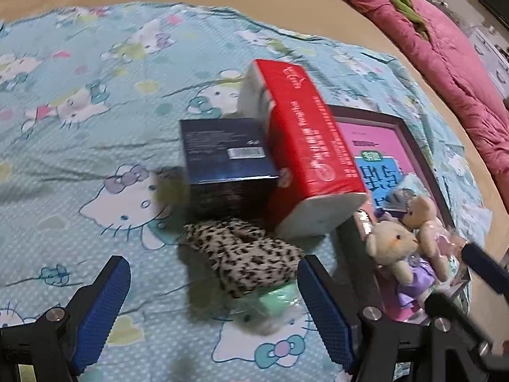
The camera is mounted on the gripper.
> Is the dark box @ [227, 162] skinnier than 200 mm? Answer yes or no.
Yes
> Toward the dark box @ [227, 162]: must the red tissue pack shift left or right in the frame?
Left
